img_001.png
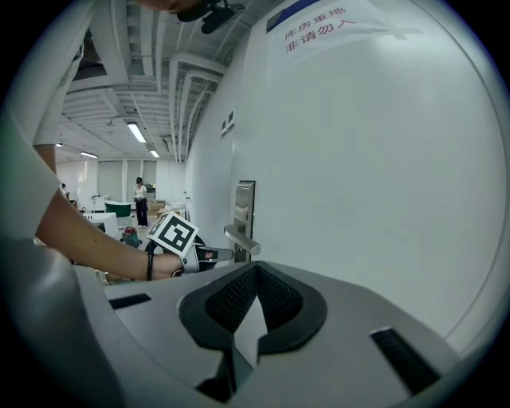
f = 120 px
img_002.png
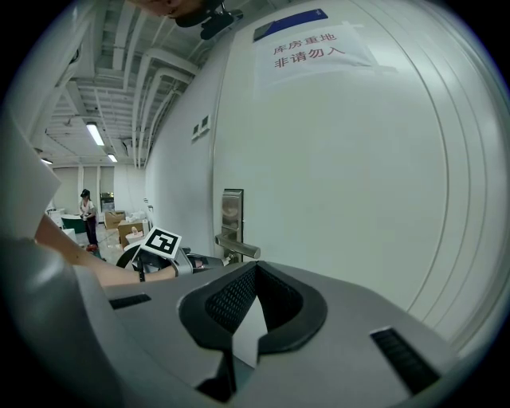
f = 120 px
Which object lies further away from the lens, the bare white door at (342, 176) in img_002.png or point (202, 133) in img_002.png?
My answer is point (202, 133) in img_002.png.

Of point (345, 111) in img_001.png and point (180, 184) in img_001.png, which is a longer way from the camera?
Point (180, 184) in img_001.png.

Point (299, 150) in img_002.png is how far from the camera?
Approximately 22.0 centimetres.

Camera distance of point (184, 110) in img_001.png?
It's about 154.0 centimetres away.

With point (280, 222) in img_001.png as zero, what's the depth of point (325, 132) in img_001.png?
Estimated -7.6 centimetres.

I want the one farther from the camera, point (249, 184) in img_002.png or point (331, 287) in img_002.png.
My answer is point (249, 184) in img_002.png.

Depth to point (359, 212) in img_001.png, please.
I'd say 12.6 centimetres.

